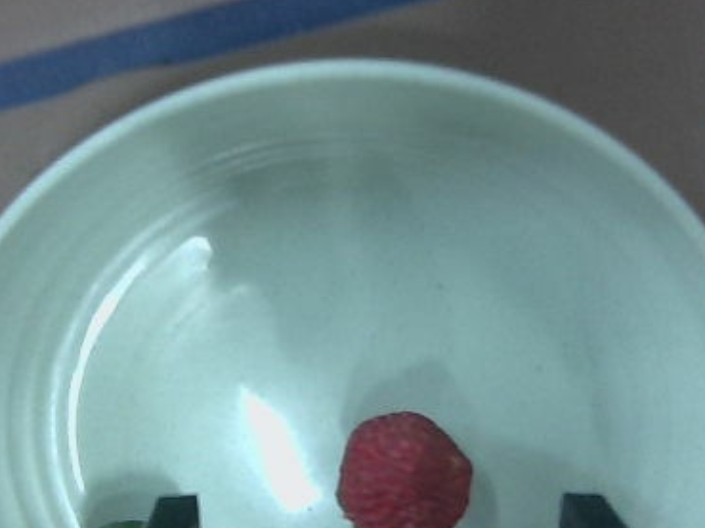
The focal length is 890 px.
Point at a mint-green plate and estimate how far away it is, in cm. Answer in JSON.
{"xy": [295, 251], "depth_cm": 20.4}
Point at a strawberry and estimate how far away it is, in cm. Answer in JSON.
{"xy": [405, 479], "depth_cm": 21.4}
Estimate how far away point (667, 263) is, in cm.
19.1
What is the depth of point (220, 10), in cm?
19.0
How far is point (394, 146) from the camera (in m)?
0.188
